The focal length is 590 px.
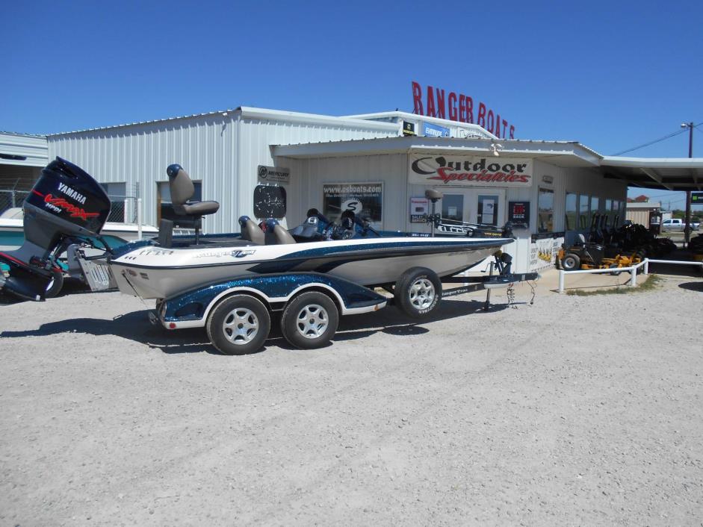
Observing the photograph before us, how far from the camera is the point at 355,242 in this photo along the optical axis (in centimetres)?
700

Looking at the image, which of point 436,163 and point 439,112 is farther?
point 439,112

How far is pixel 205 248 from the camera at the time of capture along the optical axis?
6328 mm

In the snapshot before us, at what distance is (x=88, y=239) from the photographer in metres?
7.33

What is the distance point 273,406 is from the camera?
186 inches

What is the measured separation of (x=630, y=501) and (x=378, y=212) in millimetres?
9744

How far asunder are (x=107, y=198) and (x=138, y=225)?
14.5 feet

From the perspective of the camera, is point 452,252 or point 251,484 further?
point 452,252

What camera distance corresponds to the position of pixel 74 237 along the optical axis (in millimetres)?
7133

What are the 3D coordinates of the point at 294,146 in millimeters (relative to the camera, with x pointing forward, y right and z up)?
(12641, -1218, 2509)

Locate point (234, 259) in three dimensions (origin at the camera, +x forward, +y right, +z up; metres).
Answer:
(6.35, -1.26, 0.04)

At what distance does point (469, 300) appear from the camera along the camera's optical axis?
10.0 metres

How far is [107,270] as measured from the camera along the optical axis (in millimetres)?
6867

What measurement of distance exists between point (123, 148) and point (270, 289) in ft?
34.6

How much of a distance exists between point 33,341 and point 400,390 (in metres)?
4.42

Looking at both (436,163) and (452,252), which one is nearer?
(452,252)

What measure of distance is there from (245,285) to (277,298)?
37 cm

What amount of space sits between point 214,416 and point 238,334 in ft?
5.96

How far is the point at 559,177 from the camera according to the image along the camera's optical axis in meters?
14.2

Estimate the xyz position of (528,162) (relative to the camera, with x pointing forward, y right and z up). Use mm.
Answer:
(12398, 3726, 2130)

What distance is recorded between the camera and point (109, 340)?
6930mm

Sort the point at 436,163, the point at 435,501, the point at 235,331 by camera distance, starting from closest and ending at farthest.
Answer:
the point at 435,501 → the point at 235,331 → the point at 436,163

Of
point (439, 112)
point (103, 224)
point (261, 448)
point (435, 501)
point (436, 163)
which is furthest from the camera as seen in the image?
point (439, 112)
